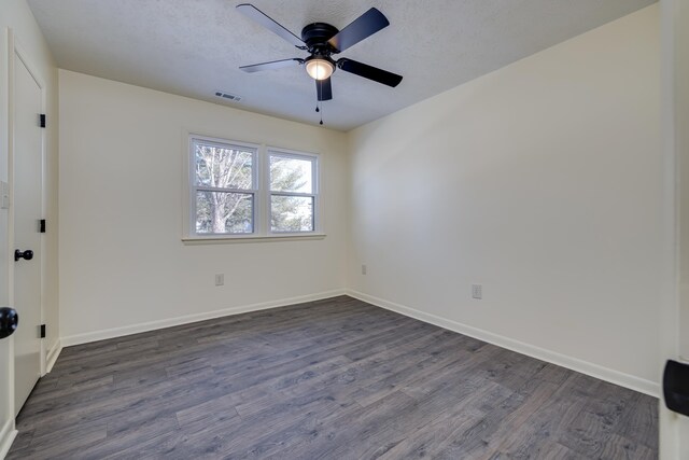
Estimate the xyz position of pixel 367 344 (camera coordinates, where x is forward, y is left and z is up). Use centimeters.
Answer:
(283, -21, -105)

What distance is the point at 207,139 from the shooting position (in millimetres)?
3498

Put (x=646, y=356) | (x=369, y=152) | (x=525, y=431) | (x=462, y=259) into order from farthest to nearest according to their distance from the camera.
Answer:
1. (x=369, y=152)
2. (x=462, y=259)
3. (x=646, y=356)
4. (x=525, y=431)

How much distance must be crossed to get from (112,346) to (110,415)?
119 cm

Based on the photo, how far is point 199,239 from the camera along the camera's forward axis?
3.43m

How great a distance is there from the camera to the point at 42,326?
86.7 inches

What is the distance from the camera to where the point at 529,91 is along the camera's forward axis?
2549 mm

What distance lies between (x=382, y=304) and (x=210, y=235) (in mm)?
2289

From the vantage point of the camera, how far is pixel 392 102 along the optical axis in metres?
3.49

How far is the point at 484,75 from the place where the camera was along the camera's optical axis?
2842 mm

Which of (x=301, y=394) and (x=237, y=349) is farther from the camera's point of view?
(x=237, y=349)

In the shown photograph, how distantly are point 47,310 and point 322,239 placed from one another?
9.56 ft

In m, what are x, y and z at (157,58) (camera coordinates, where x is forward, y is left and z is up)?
(2.57, 1.56, 1.43)

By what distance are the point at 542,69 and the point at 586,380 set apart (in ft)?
7.79

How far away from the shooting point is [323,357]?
2570mm

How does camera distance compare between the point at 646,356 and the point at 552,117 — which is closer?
the point at 646,356

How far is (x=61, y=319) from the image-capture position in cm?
276

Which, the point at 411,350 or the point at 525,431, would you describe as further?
the point at 411,350

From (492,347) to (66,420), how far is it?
121 inches

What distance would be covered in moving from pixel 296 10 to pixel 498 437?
9.17 feet

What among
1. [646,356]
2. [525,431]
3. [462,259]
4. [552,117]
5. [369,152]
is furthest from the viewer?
[369,152]

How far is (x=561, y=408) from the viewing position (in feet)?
6.10

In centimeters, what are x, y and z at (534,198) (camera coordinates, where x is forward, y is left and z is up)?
(254, -157, 26)
